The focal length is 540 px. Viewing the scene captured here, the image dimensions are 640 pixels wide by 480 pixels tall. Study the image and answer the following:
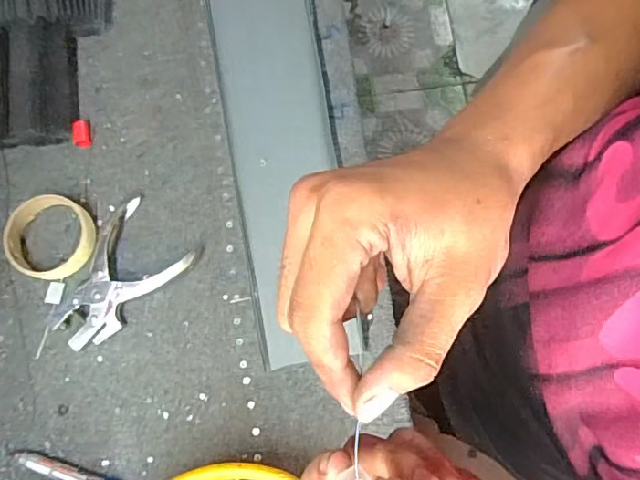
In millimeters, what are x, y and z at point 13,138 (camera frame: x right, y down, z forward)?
(-333, -111, 581)

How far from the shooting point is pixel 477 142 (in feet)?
0.827

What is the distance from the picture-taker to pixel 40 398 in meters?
0.530

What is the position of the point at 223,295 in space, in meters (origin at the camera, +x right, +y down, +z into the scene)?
(-0.099, 0.057, 0.549)

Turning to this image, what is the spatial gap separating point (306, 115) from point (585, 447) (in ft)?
1.314

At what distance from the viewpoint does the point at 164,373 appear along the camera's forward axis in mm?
535

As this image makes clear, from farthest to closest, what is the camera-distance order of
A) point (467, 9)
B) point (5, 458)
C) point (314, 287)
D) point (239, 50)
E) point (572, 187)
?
point (467, 9) → point (239, 50) → point (5, 458) → point (572, 187) → point (314, 287)

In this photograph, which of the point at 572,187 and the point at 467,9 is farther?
the point at 467,9

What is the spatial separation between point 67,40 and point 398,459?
21.71 inches

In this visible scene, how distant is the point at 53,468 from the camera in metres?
0.503

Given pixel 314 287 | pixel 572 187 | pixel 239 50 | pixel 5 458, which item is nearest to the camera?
pixel 314 287

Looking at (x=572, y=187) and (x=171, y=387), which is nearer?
(x=572, y=187)

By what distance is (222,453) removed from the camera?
1.697ft

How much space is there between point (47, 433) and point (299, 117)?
15.95 inches

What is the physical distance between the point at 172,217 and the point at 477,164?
0.404 meters

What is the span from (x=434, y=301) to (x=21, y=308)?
49.1cm

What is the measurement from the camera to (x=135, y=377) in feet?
1.753

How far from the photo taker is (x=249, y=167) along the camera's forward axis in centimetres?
55.2

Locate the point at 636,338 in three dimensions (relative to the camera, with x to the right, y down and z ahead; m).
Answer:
(0.155, 0.048, 0.261)

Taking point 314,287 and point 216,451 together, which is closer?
point 314,287

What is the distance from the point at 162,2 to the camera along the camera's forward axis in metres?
0.631

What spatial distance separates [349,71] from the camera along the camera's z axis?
606mm

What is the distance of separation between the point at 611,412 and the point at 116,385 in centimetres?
43.7
